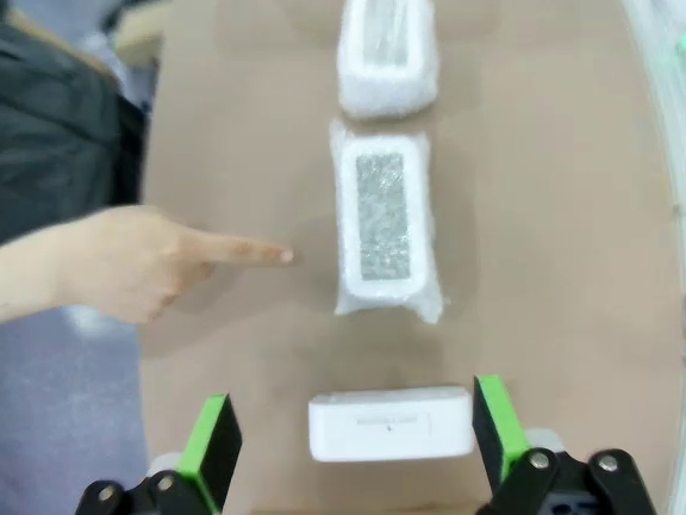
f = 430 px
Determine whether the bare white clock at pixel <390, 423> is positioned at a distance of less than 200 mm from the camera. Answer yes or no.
no
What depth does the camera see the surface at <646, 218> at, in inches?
~14.9 in
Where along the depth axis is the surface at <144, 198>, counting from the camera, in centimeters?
~45.4 cm
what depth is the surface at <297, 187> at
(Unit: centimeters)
~43.0 cm
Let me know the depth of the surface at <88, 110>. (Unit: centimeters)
~51.4 cm
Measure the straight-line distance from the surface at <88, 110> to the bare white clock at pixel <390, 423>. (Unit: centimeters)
~55.6 cm
